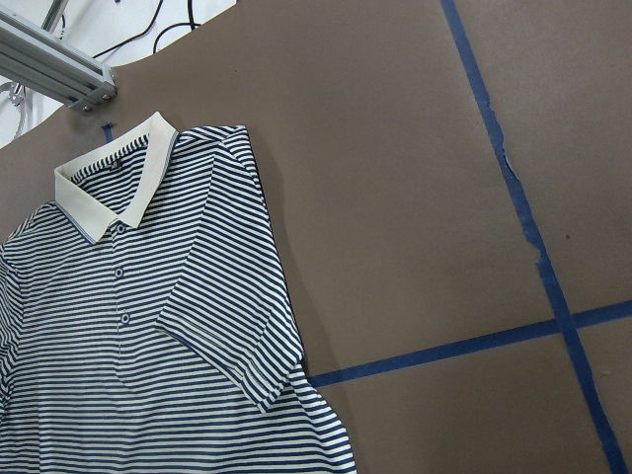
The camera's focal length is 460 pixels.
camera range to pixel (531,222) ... 339 mm
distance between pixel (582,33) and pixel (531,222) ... 150 mm
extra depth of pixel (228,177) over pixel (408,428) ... 100 mm
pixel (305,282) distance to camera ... 411 mm
